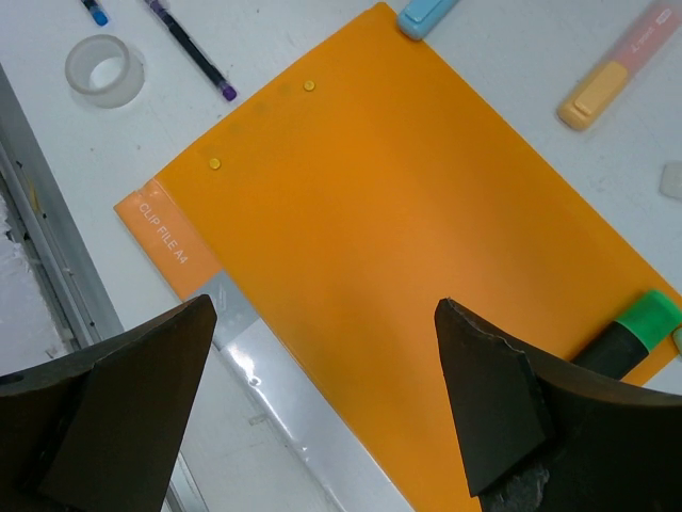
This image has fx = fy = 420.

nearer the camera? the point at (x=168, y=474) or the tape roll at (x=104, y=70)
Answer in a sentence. The nearer to the camera, of the point at (x=168, y=474) and the tape roll at (x=104, y=70), is the point at (x=168, y=474).
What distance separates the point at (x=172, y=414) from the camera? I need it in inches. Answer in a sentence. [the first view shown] Along the camera's viewing axis, the point at (x=172, y=414) is 4.6 in out.
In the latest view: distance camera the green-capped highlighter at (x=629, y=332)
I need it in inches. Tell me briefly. The green-capped highlighter at (x=629, y=332) sits 9.8 in from the camera.
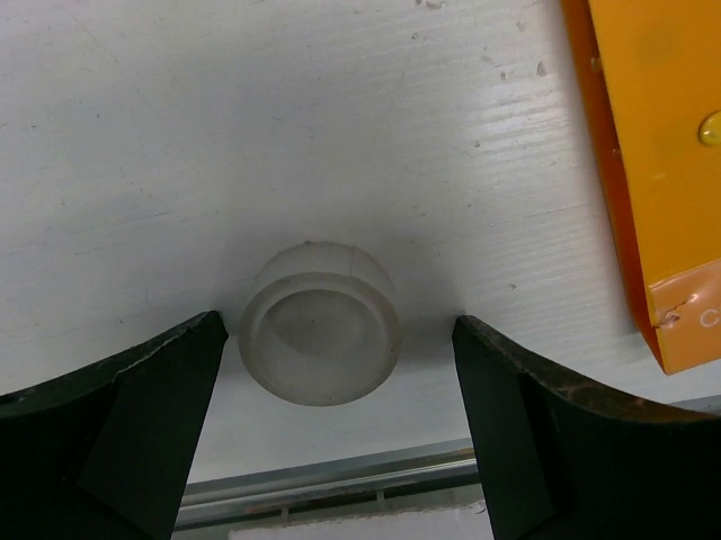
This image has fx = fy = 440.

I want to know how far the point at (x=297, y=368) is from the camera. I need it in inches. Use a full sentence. The distance from the camera to the point at (x=297, y=368) comes out to 6.0 in.
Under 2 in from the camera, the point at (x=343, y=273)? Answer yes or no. no
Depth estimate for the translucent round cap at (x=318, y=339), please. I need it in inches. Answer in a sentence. The translucent round cap at (x=318, y=339) is at a depth of 6.1 in.
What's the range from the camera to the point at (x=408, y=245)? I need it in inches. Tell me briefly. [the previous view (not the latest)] The point at (x=408, y=245) sits 10.9 in from the camera.
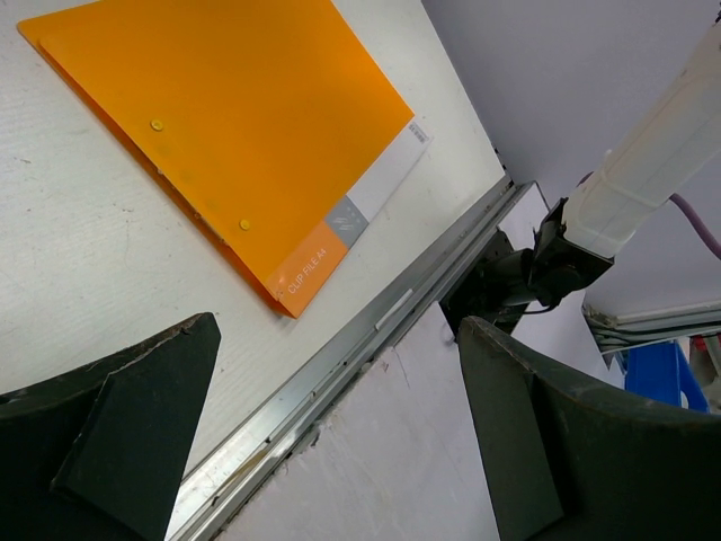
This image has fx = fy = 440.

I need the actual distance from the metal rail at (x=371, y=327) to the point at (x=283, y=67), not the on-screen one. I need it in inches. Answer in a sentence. The real-world distance between the metal rail at (x=371, y=327) and the point at (x=283, y=67) is approximately 9.7 in.
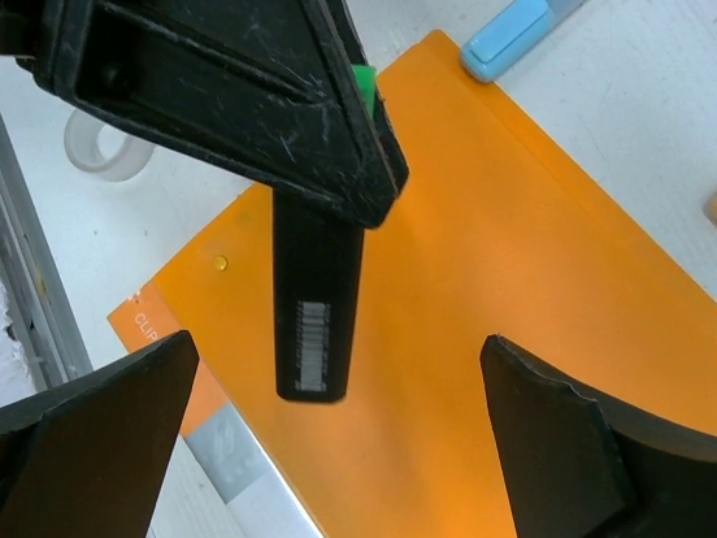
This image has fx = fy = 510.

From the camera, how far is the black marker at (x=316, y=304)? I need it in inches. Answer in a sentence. From the lens, the black marker at (x=316, y=304) is about 5.8 in away.
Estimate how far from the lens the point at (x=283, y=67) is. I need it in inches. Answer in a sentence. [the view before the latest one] From the lens, the point at (x=283, y=67) is about 15.5 in away.
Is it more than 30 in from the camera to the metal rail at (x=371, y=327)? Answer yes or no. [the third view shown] no
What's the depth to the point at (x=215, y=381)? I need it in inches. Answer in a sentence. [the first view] The point at (x=215, y=381) lies at roughly 11.1 in from the camera.
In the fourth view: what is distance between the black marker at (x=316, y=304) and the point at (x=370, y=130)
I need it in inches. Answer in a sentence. distance from the black marker at (x=316, y=304) to the point at (x=370, y=130) is roughly 2.0 in
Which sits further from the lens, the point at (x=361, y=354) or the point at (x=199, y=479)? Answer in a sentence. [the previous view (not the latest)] From the camera's viewpoint, the farther of the point at (x=199, y=479) and the point at (x=361, y=354) is the point at (x=361, y=354).
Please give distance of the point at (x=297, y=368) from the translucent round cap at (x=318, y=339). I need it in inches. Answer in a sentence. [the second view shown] The real-world distance between the point at (x=297, y=368) and the translucent round cap at (x=318, y=339) is approximately 0.5 in.
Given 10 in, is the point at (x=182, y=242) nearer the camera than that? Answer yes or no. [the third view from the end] yes
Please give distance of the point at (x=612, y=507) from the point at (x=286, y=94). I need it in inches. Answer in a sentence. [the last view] The real-world distance between the point at (x=612, y=507) and the point at (x=286, y=94) is approximately 4.3 in.
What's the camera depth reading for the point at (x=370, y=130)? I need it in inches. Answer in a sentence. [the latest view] The estimated depth of the point at (x=370, y=130) from the camera is 5.1 in.
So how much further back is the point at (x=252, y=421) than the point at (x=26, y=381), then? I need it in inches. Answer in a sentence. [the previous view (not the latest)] The point at (x=252, y=421) sits deeper in the scene than the point at (x=26, y=381), by 3.2 in.
